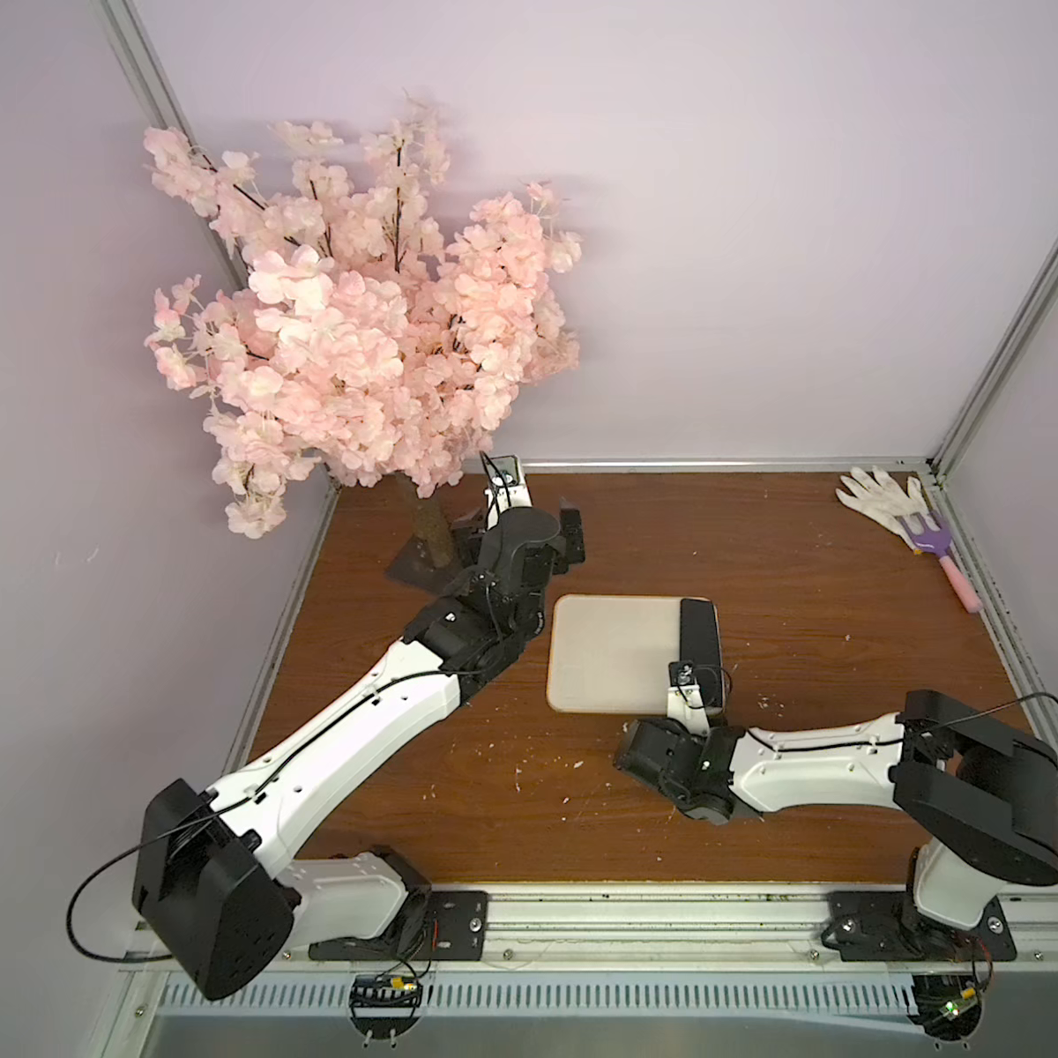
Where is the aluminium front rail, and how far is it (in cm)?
(535, 925), 76.7 cm
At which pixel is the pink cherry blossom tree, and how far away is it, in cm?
(359, 312), 55.8 cm
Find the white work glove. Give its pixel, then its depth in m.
(875, 498), 1.179 m
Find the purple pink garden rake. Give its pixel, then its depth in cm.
(935, 539), 111.1 cm
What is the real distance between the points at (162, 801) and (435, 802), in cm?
47.8
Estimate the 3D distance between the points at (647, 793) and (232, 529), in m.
0.625
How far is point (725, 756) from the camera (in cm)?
62.9
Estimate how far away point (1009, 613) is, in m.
1.078
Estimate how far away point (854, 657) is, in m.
0.976
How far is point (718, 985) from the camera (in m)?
0.715
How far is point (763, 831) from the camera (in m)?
0.818
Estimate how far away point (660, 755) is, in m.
0.680
